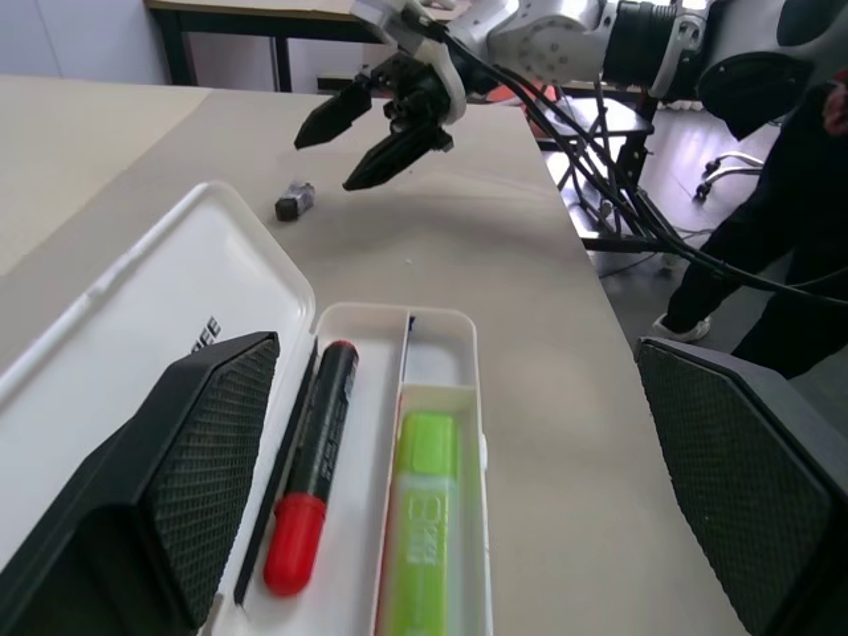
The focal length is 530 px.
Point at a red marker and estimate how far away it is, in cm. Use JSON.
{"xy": [301, 509], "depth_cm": 18.2}
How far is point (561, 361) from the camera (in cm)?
27.1
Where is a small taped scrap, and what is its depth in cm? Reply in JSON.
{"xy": [298, 198], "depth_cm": 37.6}
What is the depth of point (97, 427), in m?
0.15
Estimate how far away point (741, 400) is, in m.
0.07
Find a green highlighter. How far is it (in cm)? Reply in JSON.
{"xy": [419, 595], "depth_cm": 16.1}
